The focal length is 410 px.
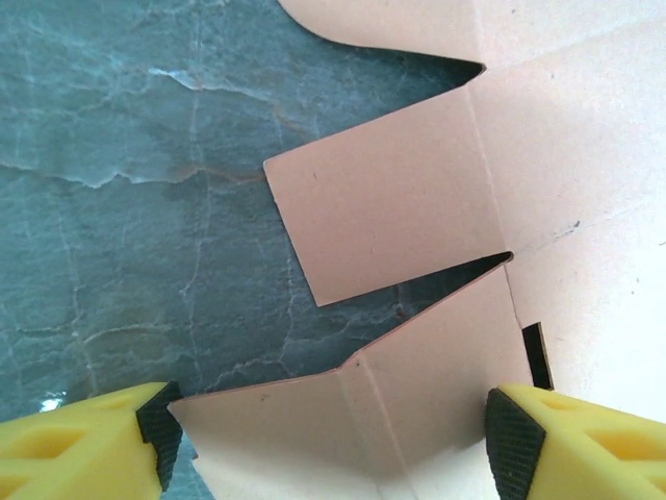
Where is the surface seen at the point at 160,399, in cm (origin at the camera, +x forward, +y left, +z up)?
(8.3, 3.4, -3.0)

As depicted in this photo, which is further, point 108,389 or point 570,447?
point 108,389

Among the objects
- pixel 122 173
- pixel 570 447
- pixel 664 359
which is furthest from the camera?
pixel 664 359

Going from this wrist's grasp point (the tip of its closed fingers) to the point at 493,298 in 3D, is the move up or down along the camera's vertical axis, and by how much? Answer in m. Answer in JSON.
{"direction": "up", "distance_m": 0.024}

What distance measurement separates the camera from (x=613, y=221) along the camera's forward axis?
0.321ft

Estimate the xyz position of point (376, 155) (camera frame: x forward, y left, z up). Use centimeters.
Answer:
(9.1, -1.1, 2.1)

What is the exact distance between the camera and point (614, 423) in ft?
0.233

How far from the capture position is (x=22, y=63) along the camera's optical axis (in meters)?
0.076

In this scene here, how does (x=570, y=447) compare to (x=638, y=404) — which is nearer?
(x=570, y=447)

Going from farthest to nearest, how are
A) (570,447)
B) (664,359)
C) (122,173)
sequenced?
(664,359) > (122,173) > (570,447)

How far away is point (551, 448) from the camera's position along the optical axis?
0.221ft

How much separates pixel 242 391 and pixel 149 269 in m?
0.033

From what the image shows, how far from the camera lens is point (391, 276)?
0.316 ft

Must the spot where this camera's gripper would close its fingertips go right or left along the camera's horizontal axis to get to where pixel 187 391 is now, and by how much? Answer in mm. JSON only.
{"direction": "left", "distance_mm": 34}

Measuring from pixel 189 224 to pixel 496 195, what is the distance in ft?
0.224

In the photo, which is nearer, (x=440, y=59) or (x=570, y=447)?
(x=570, y=447)

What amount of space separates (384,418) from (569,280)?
55 millimetres

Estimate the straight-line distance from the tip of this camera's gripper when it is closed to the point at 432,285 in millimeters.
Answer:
37

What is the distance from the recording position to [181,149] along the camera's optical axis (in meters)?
0.085

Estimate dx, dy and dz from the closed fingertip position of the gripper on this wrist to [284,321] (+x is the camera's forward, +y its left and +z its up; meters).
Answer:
(0.002, 0.011, 0.018)

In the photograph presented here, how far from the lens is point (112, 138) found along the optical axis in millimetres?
82

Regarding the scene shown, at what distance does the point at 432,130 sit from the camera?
90 millimetres

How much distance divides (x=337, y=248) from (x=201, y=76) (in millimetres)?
46

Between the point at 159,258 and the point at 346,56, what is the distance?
59mm

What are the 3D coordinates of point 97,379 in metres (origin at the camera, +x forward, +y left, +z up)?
(0.089, 0.051, -0.028)

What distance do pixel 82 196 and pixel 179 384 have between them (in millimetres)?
46

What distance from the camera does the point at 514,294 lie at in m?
0.094
